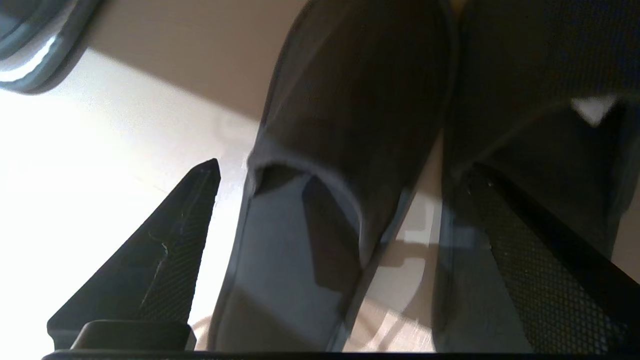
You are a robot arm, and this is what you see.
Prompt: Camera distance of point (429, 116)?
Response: 7.1 inches

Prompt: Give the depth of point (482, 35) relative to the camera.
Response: 6.9 inches

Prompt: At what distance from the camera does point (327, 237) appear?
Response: 6.9 inches

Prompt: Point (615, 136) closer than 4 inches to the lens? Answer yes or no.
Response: No

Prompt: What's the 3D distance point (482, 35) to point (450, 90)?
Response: 1.3 inches

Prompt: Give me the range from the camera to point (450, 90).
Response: 7.3 inches

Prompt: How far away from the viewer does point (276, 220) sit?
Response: 6.9 inches

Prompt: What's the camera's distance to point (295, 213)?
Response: 6.9 inches

